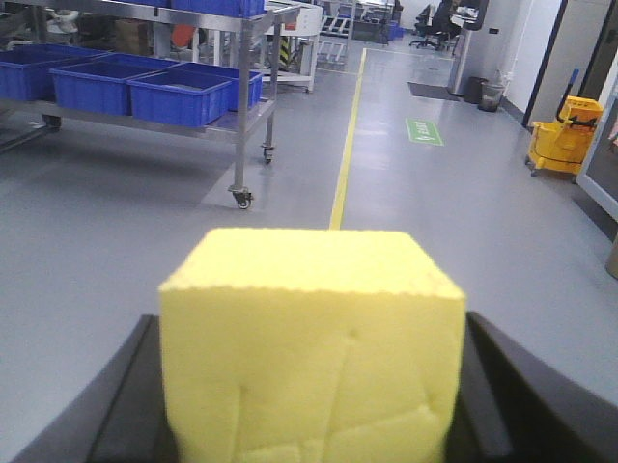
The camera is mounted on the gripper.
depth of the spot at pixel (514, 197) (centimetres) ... 285
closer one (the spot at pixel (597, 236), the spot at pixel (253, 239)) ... spot at pixel (253, 239)
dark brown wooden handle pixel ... not in frame
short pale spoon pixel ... no short pale spoon in view
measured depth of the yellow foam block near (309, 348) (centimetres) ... 8
